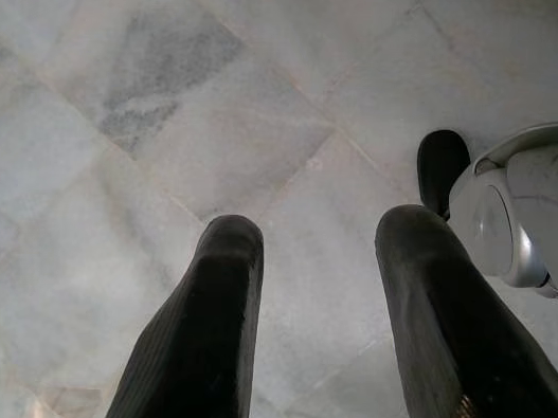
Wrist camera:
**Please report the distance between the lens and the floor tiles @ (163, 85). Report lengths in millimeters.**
659

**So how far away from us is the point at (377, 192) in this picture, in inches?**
24.4

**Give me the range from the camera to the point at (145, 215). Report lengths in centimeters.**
69.2

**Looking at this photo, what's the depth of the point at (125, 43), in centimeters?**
66.2

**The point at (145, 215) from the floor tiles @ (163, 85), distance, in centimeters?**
20.4

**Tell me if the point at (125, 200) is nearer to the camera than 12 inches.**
nope

